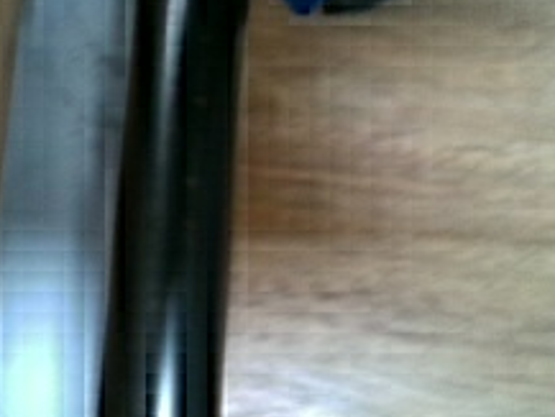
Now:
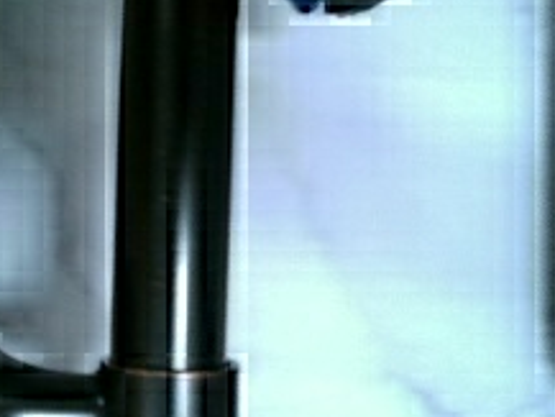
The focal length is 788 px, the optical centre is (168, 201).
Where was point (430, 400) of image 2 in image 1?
out of view
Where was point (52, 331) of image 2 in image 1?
out of view
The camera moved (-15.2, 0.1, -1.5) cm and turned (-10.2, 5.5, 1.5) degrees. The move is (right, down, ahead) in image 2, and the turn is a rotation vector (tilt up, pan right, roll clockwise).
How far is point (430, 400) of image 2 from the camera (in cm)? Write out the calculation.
Same point in image 1: out of view, so can't triangulate
Depth ≈ 22.9 cm
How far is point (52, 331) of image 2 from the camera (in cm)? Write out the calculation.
Same point in image 1: out of view, so can't triangulate
Depth ≈ 22.2 cm
